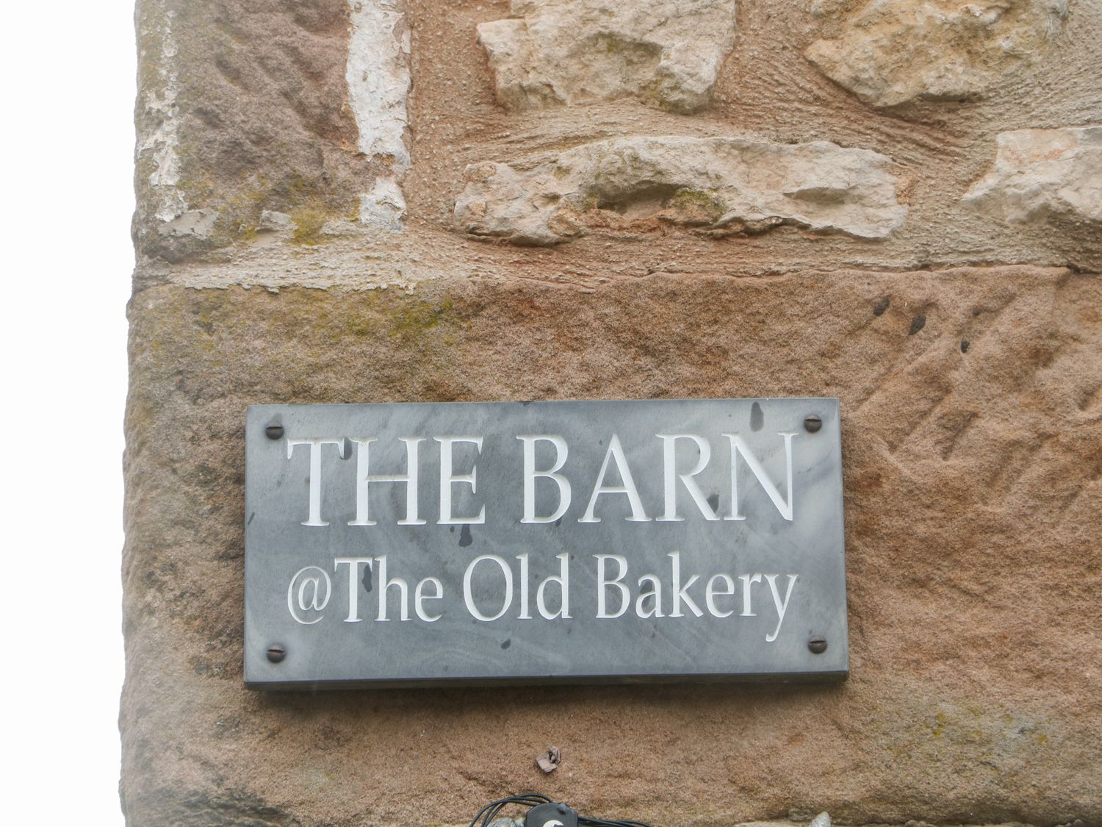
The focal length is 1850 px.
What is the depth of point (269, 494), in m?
0.924
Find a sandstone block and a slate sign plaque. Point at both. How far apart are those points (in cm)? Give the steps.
Sandstone block: at (683, 190), depth: about 97.7 cm
Slate sign plaque: at (544, 540), depth: about 92.0 cm
Offset in the image plane: about 19.5 cm
Depth offset = 97.7 - 92.0 = 5.7 cm
Total distance = sqrt(offset in the image plane^2 + depth offset^2) = sqrt(19.5^2 + 5.7^2) = 20.3 cm
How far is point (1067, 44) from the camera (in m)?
0.990
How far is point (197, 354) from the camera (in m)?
0.950
